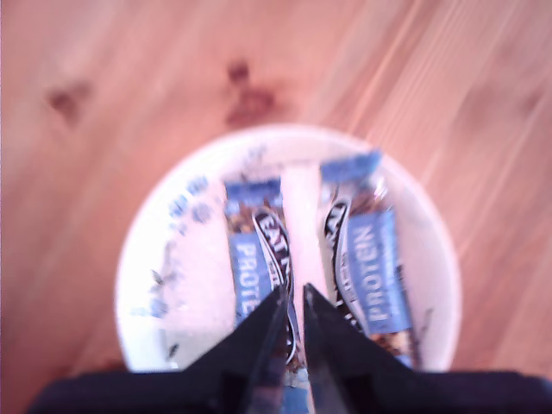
Input: Please tell me the depth of the point at column 35, row 313 as seen from the camera. Reply in plain English.
Output: It's about 261 mm away.
Input: Find the plate. Give the pixel, then the depth in mm.
Output: column 198, row 285, 250 mm
